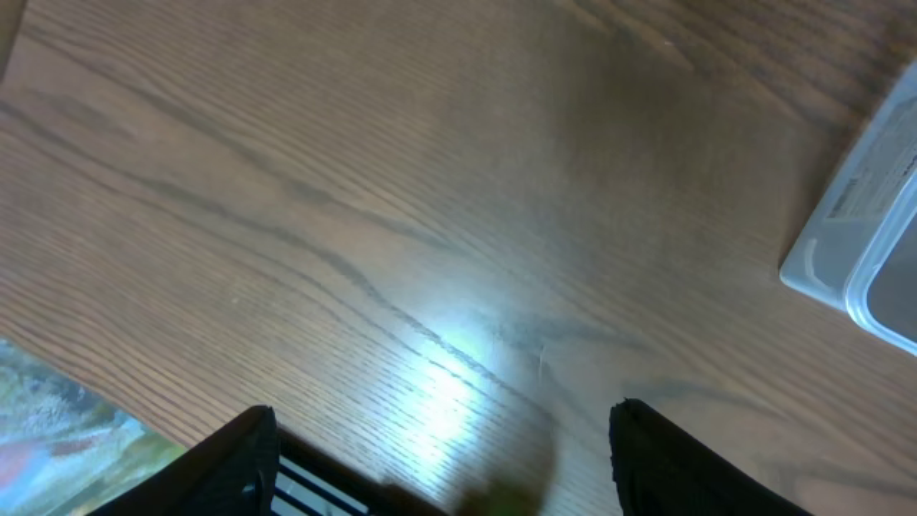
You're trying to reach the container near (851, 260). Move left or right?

right

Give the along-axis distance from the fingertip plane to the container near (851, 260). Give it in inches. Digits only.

5

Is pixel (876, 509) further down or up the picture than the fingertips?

down

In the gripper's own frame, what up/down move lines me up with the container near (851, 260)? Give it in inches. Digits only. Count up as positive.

-1

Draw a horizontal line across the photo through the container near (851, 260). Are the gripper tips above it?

no

